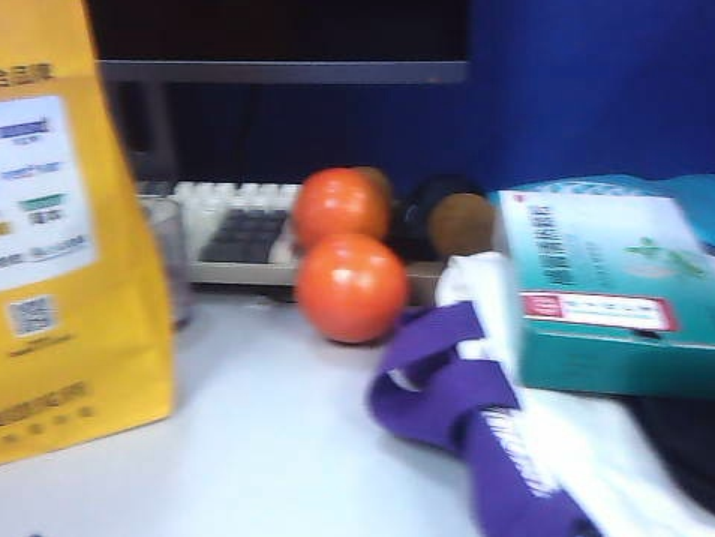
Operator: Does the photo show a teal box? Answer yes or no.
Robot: yes
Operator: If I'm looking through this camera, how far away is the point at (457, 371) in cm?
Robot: 34.4 cm
